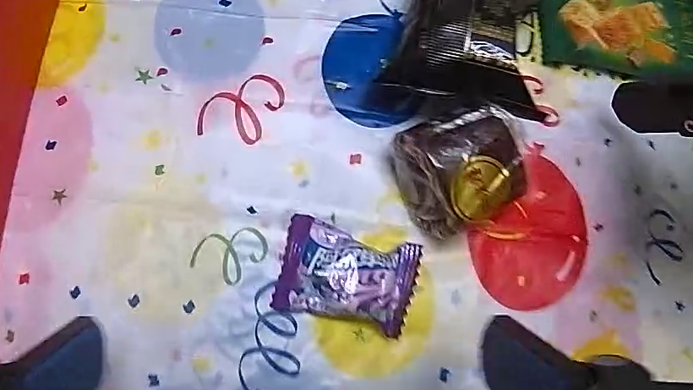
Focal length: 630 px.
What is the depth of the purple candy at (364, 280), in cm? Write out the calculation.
Physical size ~ 4.1 cm
Endpoints: (280, 260), (413, 292)
Size in pixels = sqrt((413 - 280)**2 + (292 - 260)**2) = 137 px
Depth = focal length * physical size / size in pixels = 630 * 4.1 / 137 = 18.9 cm
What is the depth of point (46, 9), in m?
0.20
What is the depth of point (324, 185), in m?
0.20
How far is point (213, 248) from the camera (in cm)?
18.9
